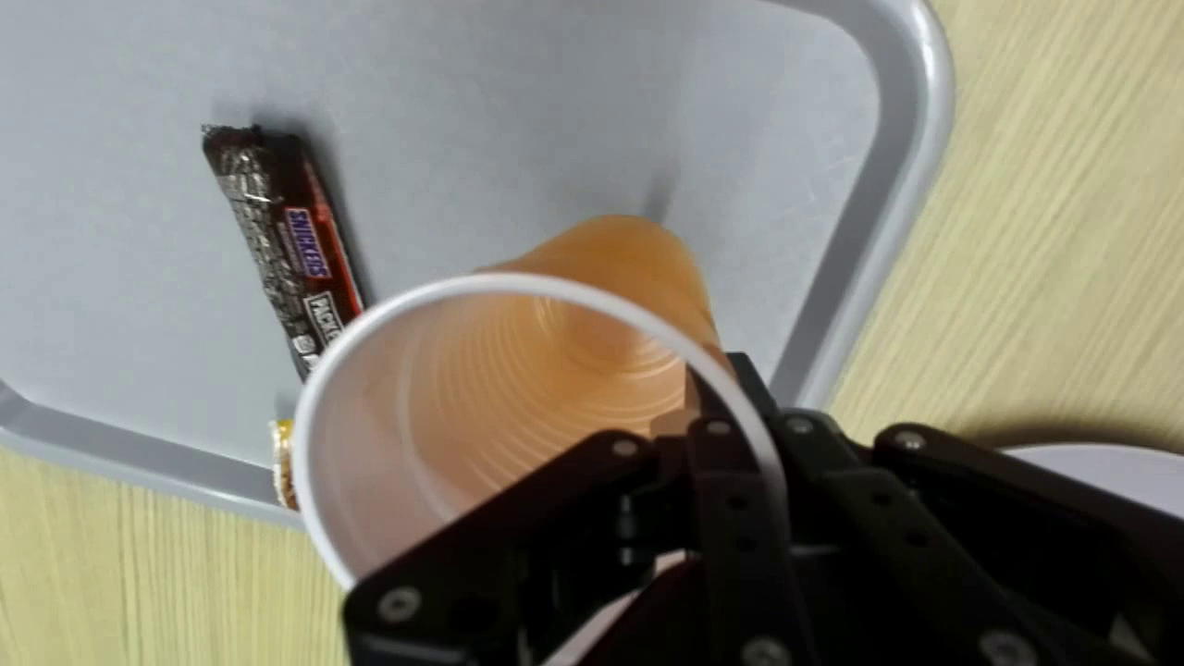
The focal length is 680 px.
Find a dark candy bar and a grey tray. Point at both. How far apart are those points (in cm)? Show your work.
Dark candy bar: pixel (261, 163), depth ≈ 25.4 cm
Grey tray: pixel (503, 118), depth ≈ 26.2 cm
Offset in the image plane ≈ 9.2 cm
Depth offset = 26.2 − 25.4 = 0.8 cm
Total distance = √(offset in the image plane² + depth offset²) = √(9.2² + 0.8²) = 9.2 cm
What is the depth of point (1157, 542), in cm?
9.3
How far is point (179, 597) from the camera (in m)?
0.400
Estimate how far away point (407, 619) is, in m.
0.083
